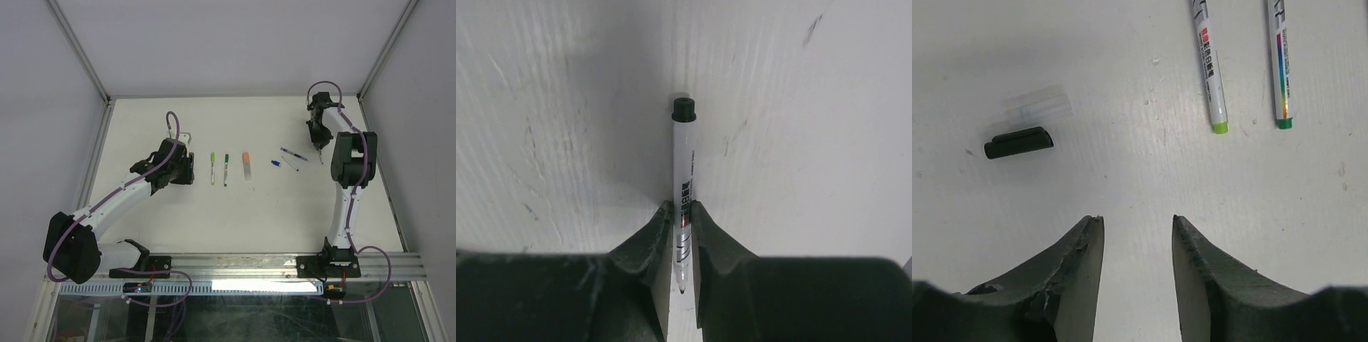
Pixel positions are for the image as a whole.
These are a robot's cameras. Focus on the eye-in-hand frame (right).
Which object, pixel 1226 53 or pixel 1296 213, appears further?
pixel 1296 213

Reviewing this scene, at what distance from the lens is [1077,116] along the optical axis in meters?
0.231

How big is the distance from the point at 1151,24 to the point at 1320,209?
0.606ft

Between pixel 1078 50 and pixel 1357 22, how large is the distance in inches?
7.67

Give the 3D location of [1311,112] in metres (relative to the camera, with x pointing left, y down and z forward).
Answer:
(-0.124, -0.042, 0.253)

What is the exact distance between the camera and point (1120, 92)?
0.232 meters

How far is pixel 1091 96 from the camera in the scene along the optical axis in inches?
9.06

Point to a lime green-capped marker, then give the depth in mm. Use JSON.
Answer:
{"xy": [1206, 49], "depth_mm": 228}

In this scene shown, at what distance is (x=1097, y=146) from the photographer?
23.6 centimetres

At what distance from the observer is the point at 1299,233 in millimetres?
269

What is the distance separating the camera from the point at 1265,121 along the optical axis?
25.0 cm

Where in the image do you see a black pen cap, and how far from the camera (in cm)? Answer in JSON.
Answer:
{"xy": [1019, 142], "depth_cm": 21.9}

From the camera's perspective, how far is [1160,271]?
0.258 meters

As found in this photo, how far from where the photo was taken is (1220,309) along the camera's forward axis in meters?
0.062

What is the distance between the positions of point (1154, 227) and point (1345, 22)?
0.197 metres

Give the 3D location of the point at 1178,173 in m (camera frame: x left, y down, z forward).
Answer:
(-0.027, 0.002, 0.247)

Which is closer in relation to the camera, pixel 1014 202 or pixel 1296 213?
pixel 1014 202

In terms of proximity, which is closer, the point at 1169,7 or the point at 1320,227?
the point at 1169,7

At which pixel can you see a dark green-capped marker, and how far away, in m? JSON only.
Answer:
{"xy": [1278, 43], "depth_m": 0.233}

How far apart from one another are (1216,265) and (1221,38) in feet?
0.613
